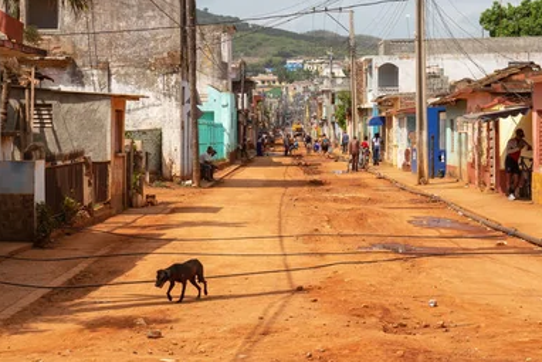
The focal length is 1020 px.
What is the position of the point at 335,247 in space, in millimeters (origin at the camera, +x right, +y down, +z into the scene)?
(1074, 1107, 16939)

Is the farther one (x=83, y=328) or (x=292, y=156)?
(x=292, y=156)

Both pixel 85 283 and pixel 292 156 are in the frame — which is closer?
pixel 85 283

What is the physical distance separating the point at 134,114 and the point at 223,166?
16060 millimetres

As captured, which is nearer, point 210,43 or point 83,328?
point 83,328

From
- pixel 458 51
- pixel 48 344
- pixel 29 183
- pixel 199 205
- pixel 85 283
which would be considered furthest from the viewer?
pixel 458 51

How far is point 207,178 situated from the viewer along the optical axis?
39917 mm

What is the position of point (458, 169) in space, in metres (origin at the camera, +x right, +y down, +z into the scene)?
(7.36, -0.44, 39.67)

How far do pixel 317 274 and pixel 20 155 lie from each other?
539 inches

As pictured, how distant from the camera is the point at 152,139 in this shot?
127 ft

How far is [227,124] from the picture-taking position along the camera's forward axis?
6282cm

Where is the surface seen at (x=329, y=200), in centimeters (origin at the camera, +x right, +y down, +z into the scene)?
(166, 56, 2870)

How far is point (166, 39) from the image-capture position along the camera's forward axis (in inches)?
1570

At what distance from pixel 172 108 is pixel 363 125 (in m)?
41.0

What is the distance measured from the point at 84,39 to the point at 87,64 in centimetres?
102

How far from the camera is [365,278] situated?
13148mm

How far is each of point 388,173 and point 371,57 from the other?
2876 cm

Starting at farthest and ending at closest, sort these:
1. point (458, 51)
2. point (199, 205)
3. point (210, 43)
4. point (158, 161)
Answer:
point (458, 51), point (210, 43), point (158, 161), point (199, 205)

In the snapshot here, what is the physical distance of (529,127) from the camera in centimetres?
2878

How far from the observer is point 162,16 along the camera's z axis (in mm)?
39690

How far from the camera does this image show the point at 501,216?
23.3 m

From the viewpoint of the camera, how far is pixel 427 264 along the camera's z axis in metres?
14.8

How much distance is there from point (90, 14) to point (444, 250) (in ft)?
86.7
